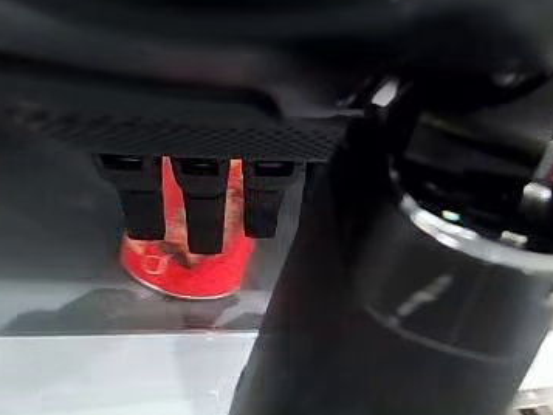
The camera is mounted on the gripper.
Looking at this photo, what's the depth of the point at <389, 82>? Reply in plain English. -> It's 58 mm away.
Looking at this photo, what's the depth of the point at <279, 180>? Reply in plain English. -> It's 138 mm away.
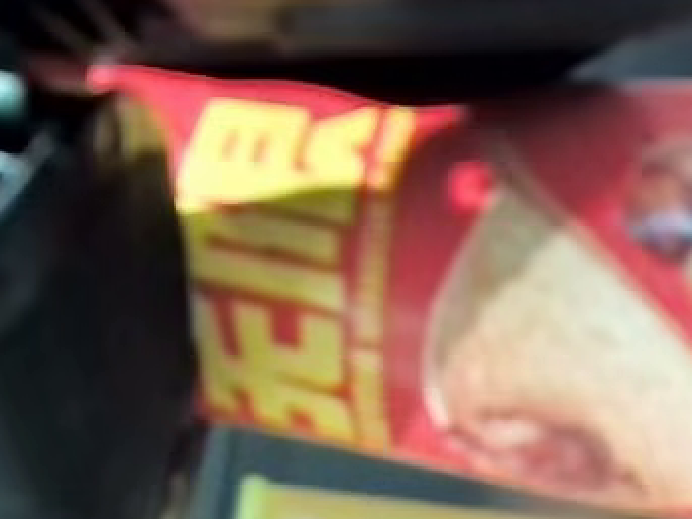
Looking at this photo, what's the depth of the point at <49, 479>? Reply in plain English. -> It's 73 mm away.
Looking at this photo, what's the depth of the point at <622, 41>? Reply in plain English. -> It's 62 mm away.
